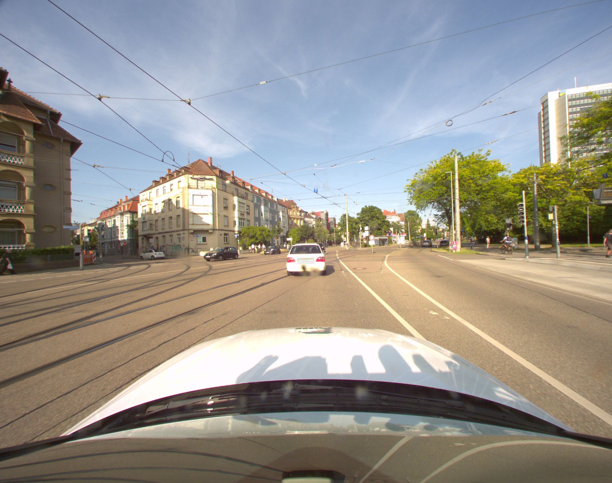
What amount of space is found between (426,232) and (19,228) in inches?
3513

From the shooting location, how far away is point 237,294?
265 inches

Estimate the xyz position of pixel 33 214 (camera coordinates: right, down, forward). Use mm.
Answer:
(-23605, -2174, 19547)

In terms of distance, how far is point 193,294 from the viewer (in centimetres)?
701

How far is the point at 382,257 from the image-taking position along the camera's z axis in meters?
20.0

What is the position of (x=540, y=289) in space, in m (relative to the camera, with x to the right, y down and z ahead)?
(6.65, 1.42, 6.63)

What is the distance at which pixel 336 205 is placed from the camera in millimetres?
22695

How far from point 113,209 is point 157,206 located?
30227 millimetres

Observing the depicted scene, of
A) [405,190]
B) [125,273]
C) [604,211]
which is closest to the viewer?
[125,273]

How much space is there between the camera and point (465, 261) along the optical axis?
49.2 feet

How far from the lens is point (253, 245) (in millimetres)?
42586

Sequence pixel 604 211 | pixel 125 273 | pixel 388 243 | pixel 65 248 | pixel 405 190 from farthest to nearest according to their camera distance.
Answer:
pixel 388 243 → pixel 604 211 → pixel 405 190 → pixel 65 248 → pixel 125 273

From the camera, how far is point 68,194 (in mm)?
22715

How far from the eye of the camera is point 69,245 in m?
21.5

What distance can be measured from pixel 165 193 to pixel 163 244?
395 inches

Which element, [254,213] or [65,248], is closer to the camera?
[65,248]

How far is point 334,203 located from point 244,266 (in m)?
10.5

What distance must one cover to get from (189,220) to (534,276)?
42.8m

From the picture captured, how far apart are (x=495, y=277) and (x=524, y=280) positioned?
3.25 feet

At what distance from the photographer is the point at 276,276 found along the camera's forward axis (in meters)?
9.85

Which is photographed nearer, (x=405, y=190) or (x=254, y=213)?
(x=405, y=190)

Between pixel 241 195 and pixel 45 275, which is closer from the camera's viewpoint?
pixel 45 275

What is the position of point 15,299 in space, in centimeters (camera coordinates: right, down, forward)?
(-929, 184, 722)
